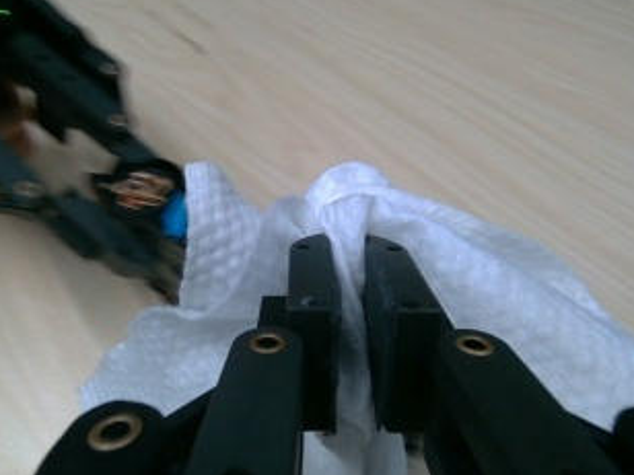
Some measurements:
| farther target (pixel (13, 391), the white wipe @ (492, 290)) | Pixel (13, 391). |
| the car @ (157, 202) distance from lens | 0.15 m. |
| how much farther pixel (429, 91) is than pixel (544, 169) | 0.05 m. |
